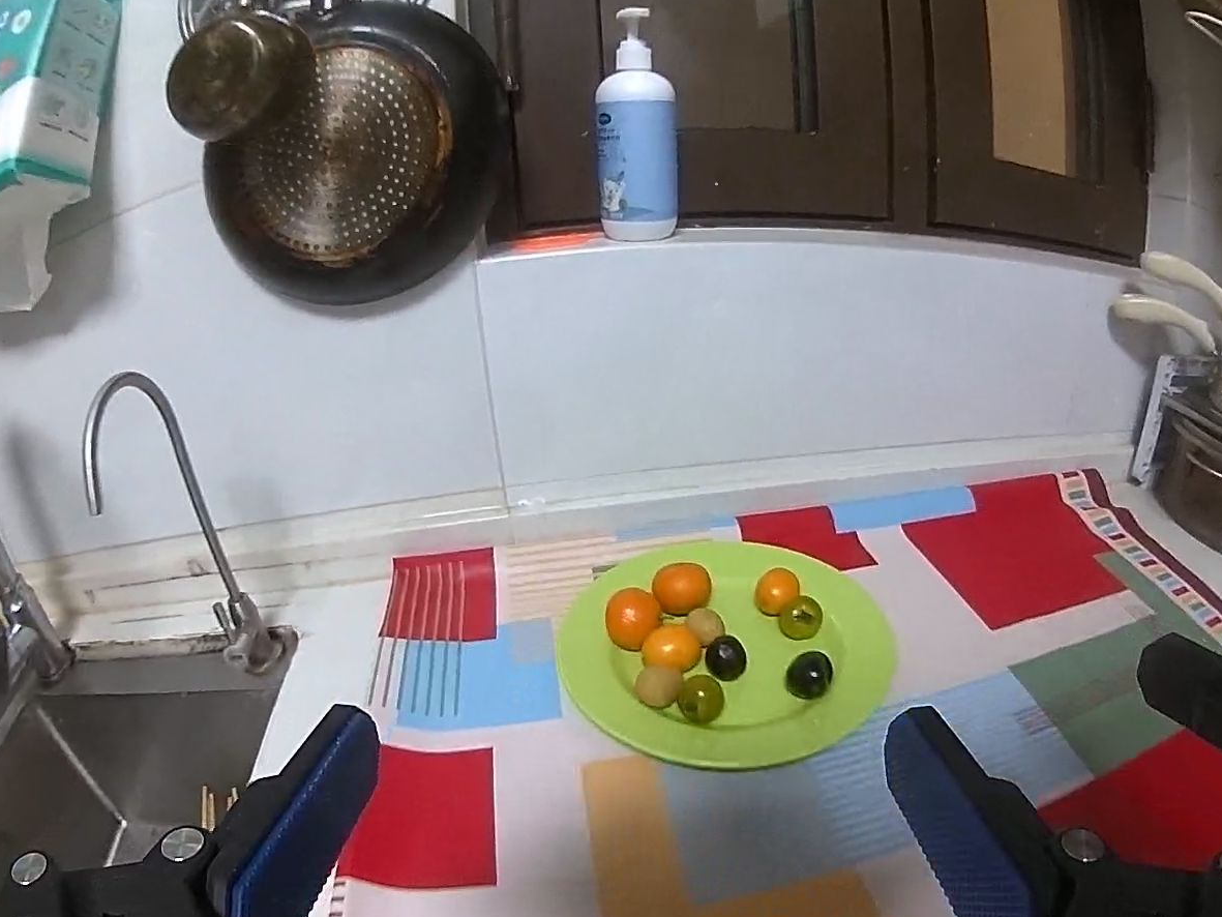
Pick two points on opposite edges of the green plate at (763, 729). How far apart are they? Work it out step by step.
Real size ≈ 21.6 cm
Edge pixels: (557, 650), (896, 661)
Apparent size = √((896 - 557)² + (661 - 650)²) = 339 px
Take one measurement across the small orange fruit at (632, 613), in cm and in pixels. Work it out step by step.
Real size ≈ 4.0 cm
Edge pixels: (611, 640), (650, 592)
Apparent size = √((650 - 611)² + (640 - 592)²) = 62 px
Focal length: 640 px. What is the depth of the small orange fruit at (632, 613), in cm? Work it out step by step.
Depth = focal length × real size / apparent size = 640 × 4.0 / 62 = 41.3 cm
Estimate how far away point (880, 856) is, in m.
0.274
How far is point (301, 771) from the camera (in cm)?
8.4
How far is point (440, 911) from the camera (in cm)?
26.0
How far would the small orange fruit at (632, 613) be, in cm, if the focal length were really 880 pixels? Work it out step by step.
Depth = focal length × real size / apparent size = 880 × 4.0 / 62 = 56.8 cm
